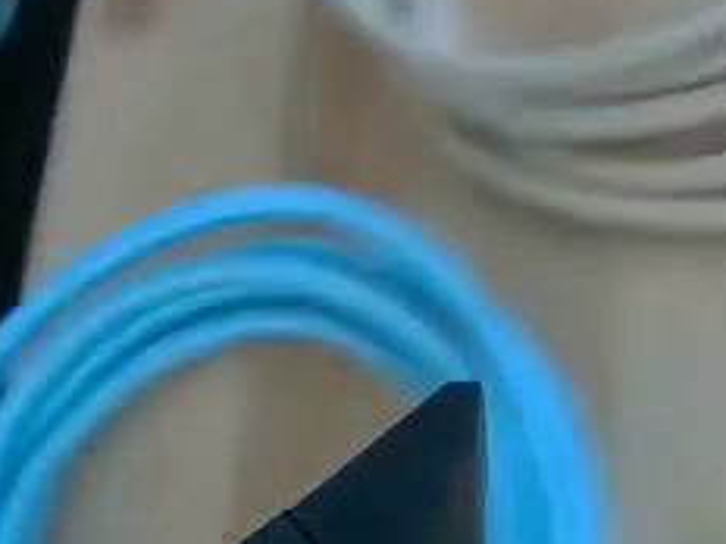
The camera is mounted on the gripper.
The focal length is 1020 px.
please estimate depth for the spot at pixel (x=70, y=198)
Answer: The camera is 250 mm from the spot at pixel (x=70, y=198).
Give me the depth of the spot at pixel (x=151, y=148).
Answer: Looks like 243 mm.
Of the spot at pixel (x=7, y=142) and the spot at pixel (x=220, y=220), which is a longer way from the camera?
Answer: The spot at pixel (x=7, y=142), by depth.
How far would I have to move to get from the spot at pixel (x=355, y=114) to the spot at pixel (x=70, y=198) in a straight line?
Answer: Close to 73 mm.
